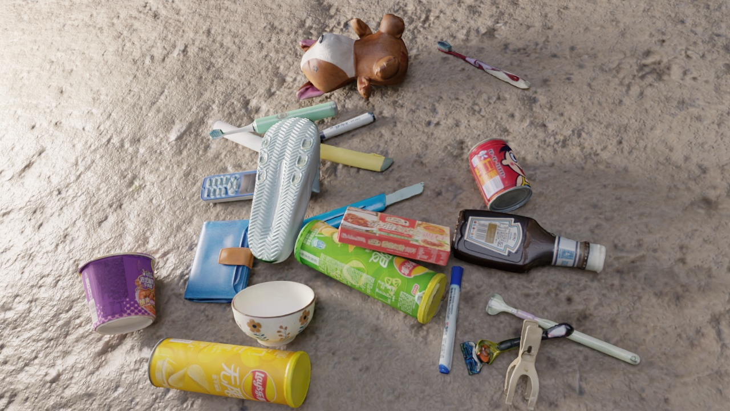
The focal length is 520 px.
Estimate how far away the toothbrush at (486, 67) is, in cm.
88.7
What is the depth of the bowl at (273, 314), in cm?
72.8
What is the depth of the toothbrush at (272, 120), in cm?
90.3
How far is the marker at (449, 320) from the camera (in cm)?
70.5
